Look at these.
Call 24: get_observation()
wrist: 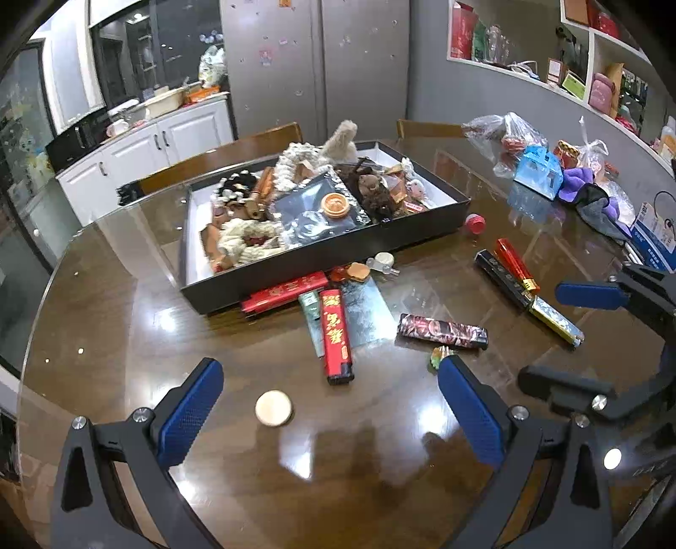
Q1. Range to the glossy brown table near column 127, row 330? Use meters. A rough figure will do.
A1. I'd estimate 0.21 m.

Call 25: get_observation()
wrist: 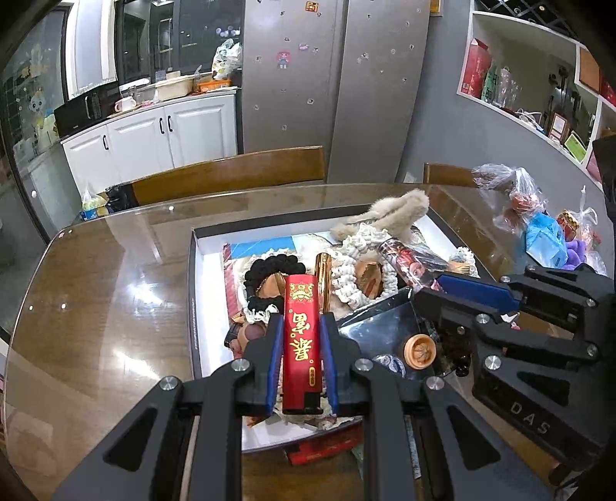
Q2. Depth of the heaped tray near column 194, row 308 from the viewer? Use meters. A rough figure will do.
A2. Close to 0.18 m.

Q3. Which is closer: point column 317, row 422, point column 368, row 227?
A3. Going with point column 317, row 422.

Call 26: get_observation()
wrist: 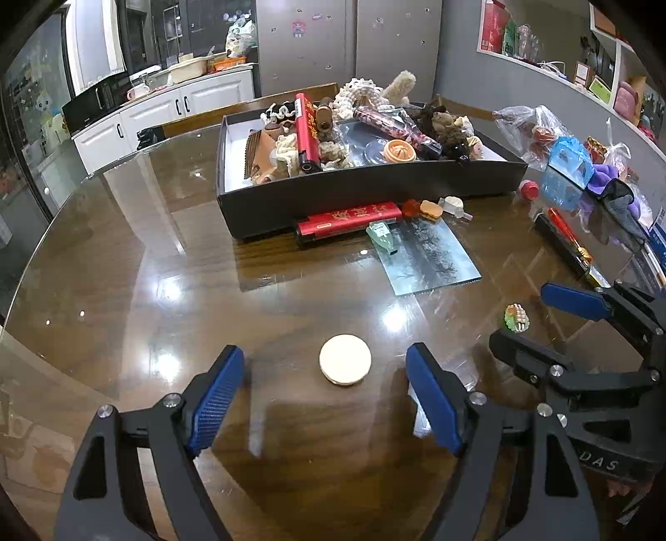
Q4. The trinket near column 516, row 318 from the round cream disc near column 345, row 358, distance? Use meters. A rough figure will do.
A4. Around 0.11 m.

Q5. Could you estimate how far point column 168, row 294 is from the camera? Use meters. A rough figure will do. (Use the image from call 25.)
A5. Point column 168, row 294 sits about 0.22 m away.

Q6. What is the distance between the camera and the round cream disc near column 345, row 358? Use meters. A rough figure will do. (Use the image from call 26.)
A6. That's 0.12 m.

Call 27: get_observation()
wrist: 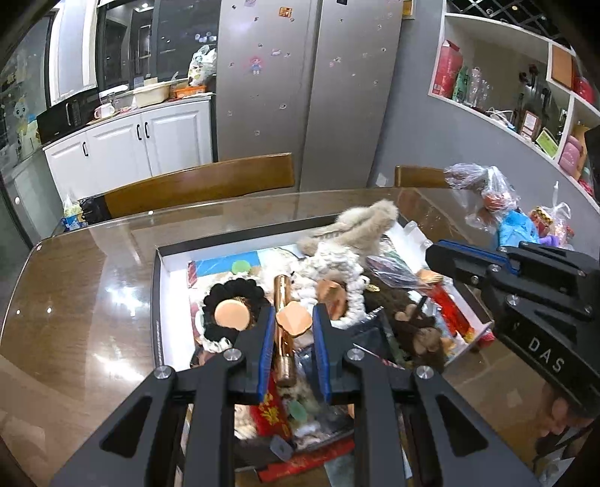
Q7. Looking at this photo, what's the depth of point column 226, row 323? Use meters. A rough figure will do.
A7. Depth: 0.15 m.

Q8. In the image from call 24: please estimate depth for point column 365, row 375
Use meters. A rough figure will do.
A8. Looks like 0.19 m.

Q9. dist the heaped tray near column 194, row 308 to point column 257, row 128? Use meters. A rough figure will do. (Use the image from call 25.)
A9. Approximately 1.02 m.

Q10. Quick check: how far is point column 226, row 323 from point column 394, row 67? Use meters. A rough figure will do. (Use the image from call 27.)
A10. ~1.46 m

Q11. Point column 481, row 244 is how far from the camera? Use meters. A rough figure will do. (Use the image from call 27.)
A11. Depth: 0.35 m.

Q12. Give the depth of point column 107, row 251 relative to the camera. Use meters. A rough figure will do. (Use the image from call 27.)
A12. About 0.25 m from the camera.

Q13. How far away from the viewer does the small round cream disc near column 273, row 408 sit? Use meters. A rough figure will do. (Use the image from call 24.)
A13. Close to 0.16 m.

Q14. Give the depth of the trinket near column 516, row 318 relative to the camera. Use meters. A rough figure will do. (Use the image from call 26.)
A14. It's 0.13 m away.

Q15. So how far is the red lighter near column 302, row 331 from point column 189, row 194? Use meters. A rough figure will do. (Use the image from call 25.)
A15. Just about 0.41 m.

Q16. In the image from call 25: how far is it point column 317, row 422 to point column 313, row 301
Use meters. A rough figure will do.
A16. Somewhere around 0.08 m.

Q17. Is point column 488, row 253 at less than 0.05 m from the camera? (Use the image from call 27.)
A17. no

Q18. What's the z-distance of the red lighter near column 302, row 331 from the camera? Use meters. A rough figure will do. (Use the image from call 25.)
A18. The depth is 0.12 m.

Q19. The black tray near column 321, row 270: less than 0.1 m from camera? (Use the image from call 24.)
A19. no

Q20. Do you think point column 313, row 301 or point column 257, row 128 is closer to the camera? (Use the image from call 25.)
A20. Point column 313, row 301, by the look of it.

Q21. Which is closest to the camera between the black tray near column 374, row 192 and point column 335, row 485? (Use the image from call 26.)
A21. Should be point column 335, row 485.

